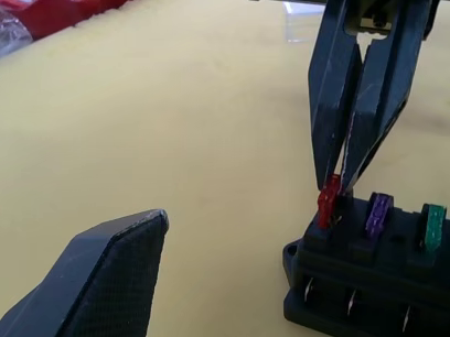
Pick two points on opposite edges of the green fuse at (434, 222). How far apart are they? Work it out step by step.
True span ≈ 1.6 cm
Edges: (431, 252), (437, 205)
Apparent span = √((437 − 431)² + (252 − 205)²) = 47 px
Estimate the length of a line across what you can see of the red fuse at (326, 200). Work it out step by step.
True span ≈ 2.0 cm
Edges: (320, 227), (334, 174)
Apparent span = √((334 − 320)² + (227 − 174)²) = 55 px
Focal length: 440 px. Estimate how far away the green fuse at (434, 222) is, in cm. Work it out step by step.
Depth = focal length × true span ÷ apparent span = 440 × 1.6 ÷ 47 = 15.0 cm
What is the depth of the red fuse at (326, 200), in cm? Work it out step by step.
Depth = focal length × true span ÷ apparent span = 440 × 2.0 ÷ 55 = 16.0 cm
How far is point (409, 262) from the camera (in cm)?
14.0
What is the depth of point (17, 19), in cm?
41.1
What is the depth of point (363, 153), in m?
0.150
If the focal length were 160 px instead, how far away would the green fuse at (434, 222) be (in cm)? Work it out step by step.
Depth = focal length × true span ÷ apparent span = 160 × 1.6 ÷ 47 = 5.4 cm
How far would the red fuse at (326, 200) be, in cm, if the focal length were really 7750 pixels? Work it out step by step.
Depth = focal length × true span ÷ apparent span = 7750 × 2.0 ÷ 55 = 281.8 cm
